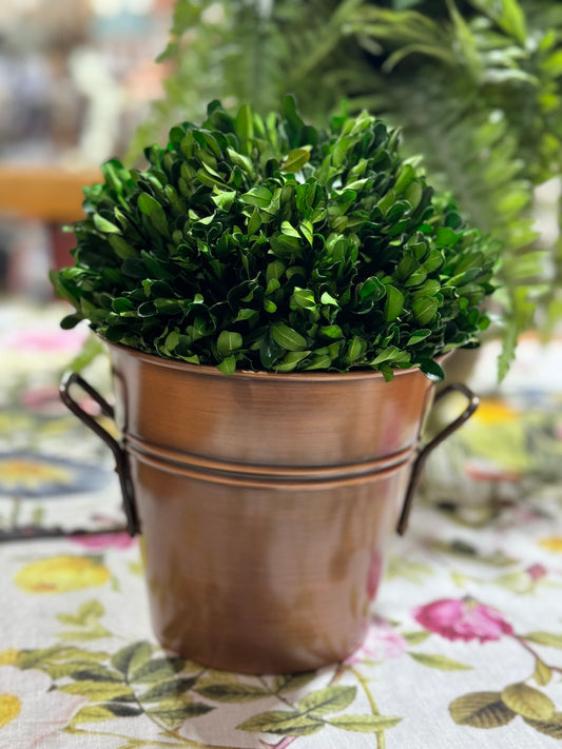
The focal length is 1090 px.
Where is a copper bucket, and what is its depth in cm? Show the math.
Position in the image: (264, 499)
Endpoints: (112, 345), (362, 635)
Size in pixels = √((362 - 112)² + (635 - 345)²) = 383 px
Actual size ≈ 16.9 cm
Distance from the camera = focal length × actual size / size in pixels = 1090 × 16.9 / 383 = 48.1 cm
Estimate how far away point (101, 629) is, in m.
0.53
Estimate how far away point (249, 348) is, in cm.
44.6
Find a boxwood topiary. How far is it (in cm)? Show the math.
Position in the image: (279, 251)
Endpoints: (77, 235), (491, 267)
Size in pixels = √((491 - 77)² + (267 - 235)²) = 415 px
Actual size ≈ 17.6 cm
Distance from the camera = focal length × actual size / size in pixels = 1090 × 17.6 / 415 = 46.2 cm
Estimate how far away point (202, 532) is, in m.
0.48
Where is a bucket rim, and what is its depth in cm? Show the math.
Position in the image: (264, 374)
Endpoints: (99, 336), (431, 380)
Size in pixels = √((431 - 99)² + (380 - 336)²) = 335 px
Actual size ≈ 13.7 cm
Distance from the camera = focal length × actual size / size in pixels = 1090 × 13.7 / 335 = 44.6 cm
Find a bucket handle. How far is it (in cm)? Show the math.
Position in the image: (105, 437)
Endpoints: (72, 372), (137, 532)
Size in pixels = √((137 - 72)² + (532 - 372)²) = 173 px
Actual size ≈ 8.1 cm
Distance from the camera = focal length × actual size / size in pixels = 1090 × 8.1 / 173 = 51.0 cm
